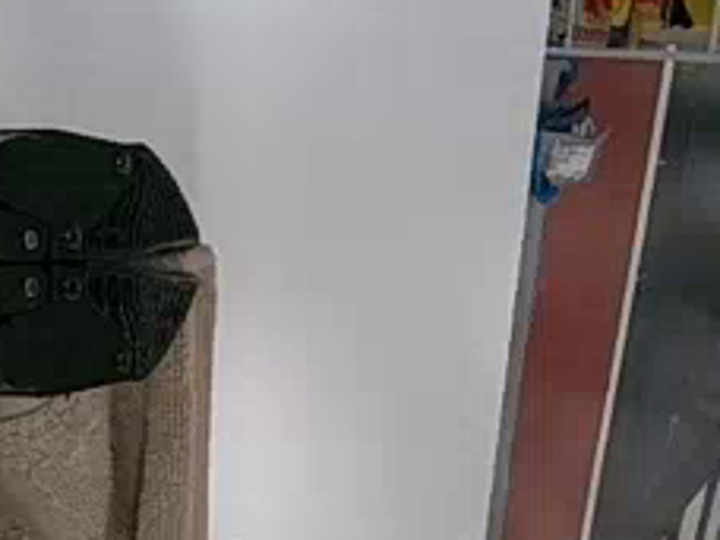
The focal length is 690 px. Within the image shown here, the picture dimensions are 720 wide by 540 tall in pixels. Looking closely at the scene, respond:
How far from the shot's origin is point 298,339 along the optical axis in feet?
1.192

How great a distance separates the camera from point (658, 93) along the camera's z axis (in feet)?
8.755

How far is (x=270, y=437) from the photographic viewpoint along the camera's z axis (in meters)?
0.366

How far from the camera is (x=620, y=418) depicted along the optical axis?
3.279 meters

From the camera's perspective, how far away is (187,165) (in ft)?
0.976

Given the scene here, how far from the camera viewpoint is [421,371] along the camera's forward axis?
0.442m

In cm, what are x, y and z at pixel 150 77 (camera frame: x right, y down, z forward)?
(-8.2, -7.6, 27.7)

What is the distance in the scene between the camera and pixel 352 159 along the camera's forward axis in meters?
0.359

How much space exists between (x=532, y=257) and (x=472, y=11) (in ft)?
6.130

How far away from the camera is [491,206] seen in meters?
0.452

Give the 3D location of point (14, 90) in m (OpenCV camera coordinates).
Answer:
(-0.119, -0.062, 0.246)

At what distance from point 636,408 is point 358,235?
3449 millimetres

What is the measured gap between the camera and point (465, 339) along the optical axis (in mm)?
467

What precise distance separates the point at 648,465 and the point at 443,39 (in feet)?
13.378

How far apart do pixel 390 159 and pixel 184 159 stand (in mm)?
123

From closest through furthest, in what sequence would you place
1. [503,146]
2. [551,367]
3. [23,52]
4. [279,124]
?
[23,52] → [279,124] → [503,146] → [551,367]

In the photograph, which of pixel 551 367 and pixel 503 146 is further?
pixel 551 367

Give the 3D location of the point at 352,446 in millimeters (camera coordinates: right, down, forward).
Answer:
(-4, 106, 413)

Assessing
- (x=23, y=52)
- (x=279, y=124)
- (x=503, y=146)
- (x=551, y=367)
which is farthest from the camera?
(x=551, y=367)

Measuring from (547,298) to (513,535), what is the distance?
97.5cm

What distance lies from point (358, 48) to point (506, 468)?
2302 millimetres

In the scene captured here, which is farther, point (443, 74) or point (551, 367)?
point (551, 367)

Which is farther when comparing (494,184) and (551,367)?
(551,367)
